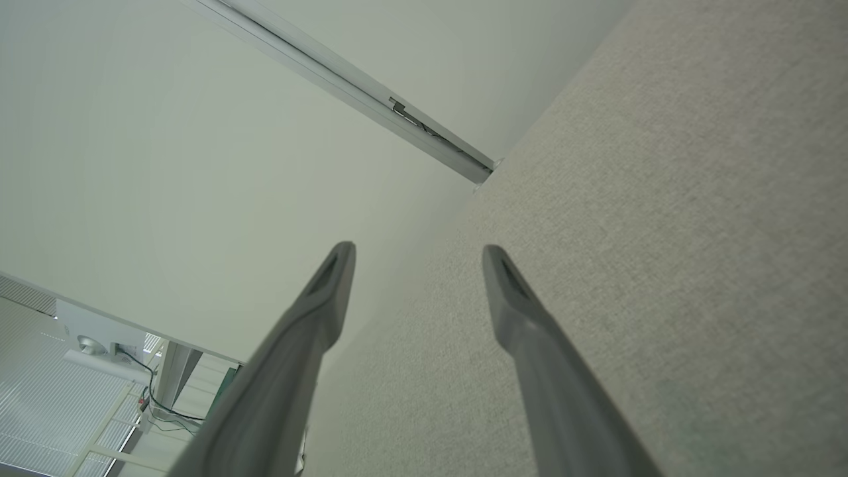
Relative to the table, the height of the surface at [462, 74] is 3.8 cm.
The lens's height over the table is 16.2 cm.
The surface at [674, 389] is 0.0 cm above the table.
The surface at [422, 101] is 7.2 cm above the table.
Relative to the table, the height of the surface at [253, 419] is 15.3 cm.
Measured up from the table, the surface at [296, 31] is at 31.8 cm.
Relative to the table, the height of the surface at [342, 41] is 24.3 cm.
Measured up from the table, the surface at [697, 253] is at 0.0 cm.
